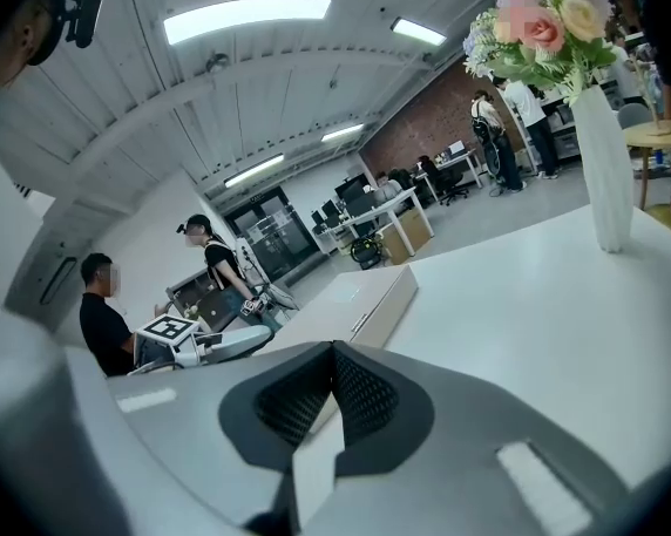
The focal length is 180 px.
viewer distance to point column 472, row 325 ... 0.204m
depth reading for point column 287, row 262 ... 4.596m
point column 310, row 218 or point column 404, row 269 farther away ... point column 310, row 218
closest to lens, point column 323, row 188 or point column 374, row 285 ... point column 374, row 285
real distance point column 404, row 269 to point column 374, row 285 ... 0.066m
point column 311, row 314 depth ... 0.402m
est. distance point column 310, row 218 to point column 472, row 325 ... 4.870m
